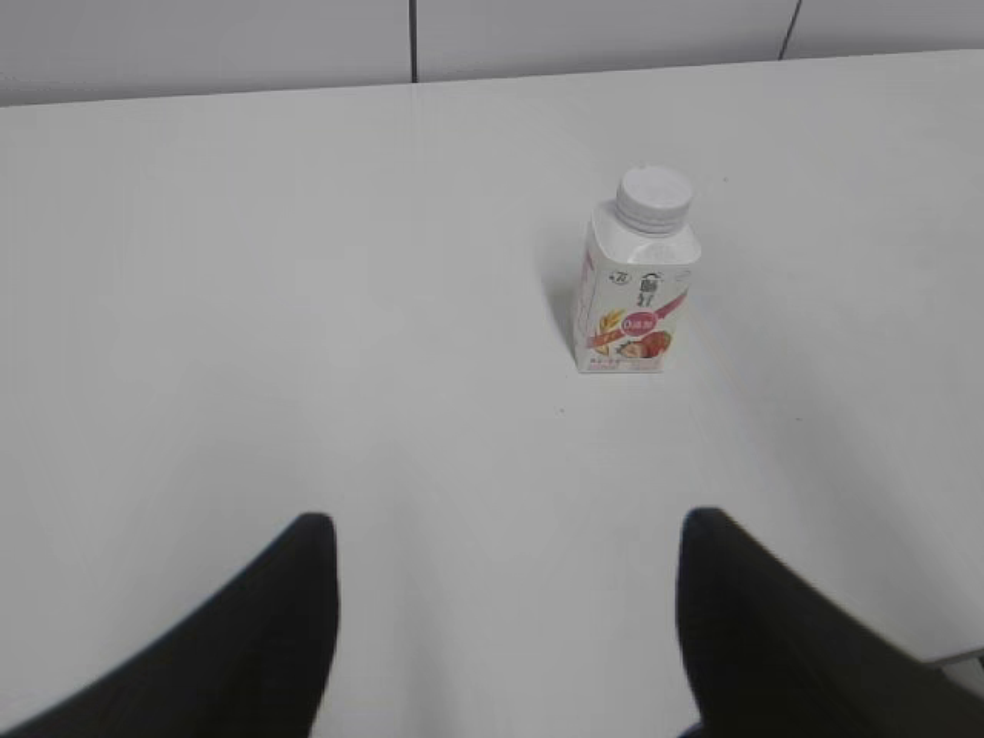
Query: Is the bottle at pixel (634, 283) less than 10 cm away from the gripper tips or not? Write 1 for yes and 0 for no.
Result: 0
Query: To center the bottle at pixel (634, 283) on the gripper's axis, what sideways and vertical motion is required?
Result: right 6.9 cm, down 3.6 cm
